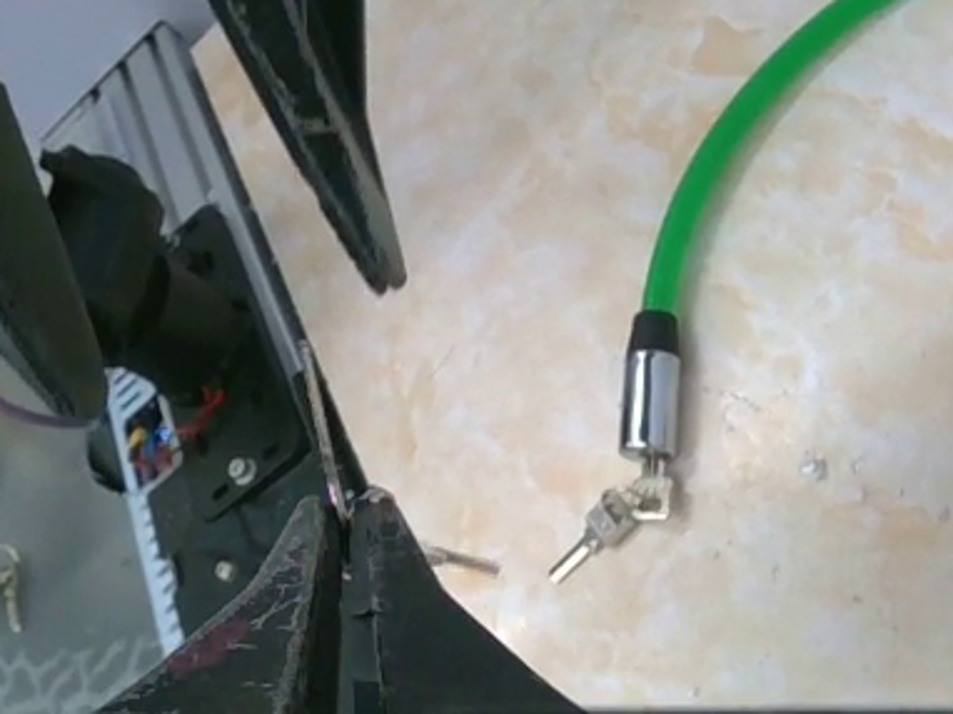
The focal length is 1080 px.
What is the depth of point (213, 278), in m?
0.618
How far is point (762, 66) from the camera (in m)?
0.447
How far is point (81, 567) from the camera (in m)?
0.598
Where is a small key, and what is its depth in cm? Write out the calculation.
Pixel: (607, 523)
Edges: (551, 579), (630, 499)
Apparent size = sqrt((630 - 551)^2 + (579 - 499)^2) = 112 px
Real size ≈ 4.4 cm
Distance from the camera = focal length * real size / apparent size = 1080 * 4.4 / 112 = 42.4 cm
